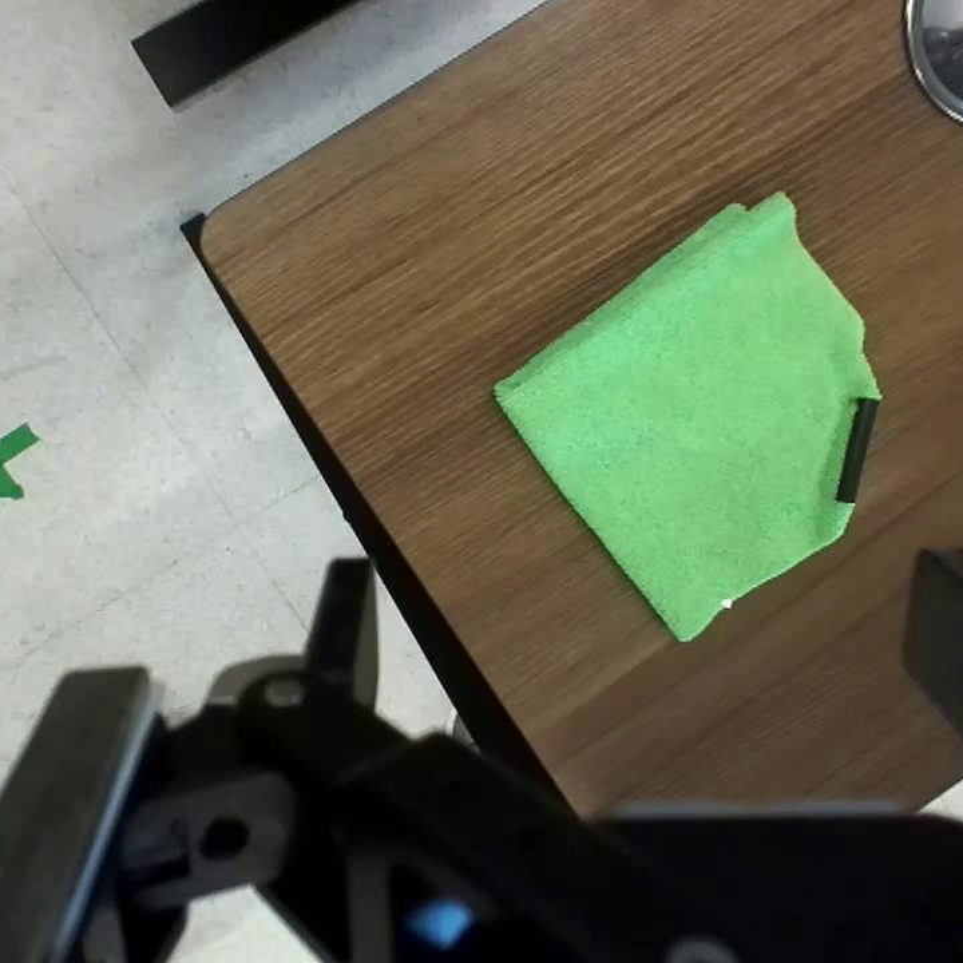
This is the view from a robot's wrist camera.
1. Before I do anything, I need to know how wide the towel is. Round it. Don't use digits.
Sixteen centimetres.
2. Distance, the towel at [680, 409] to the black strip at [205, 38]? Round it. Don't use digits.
Eighty-one centimetres.
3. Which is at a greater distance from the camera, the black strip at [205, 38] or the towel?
The black strip.
